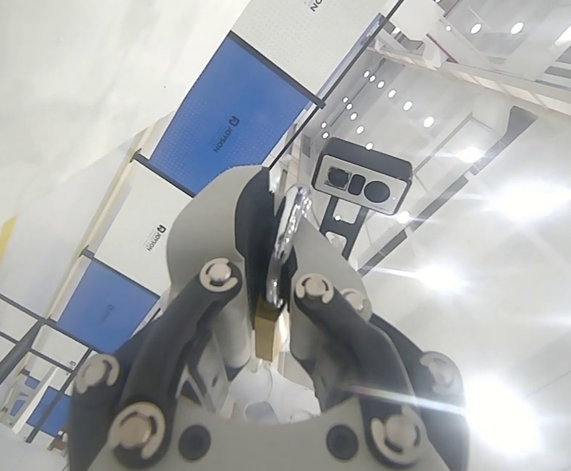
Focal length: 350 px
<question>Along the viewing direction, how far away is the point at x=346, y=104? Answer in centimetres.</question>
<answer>850.0 centimetres</answer>
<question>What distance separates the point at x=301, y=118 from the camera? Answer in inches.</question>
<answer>121.2 inches</answer>
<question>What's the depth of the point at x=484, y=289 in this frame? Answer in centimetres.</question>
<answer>539.0 centimetres</answer>
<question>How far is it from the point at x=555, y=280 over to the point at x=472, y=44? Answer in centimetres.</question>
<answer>490.1 centimetres</answer>
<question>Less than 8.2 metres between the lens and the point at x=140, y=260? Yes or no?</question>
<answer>Yes</answer>
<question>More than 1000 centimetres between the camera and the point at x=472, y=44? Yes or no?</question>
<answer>No</answer>
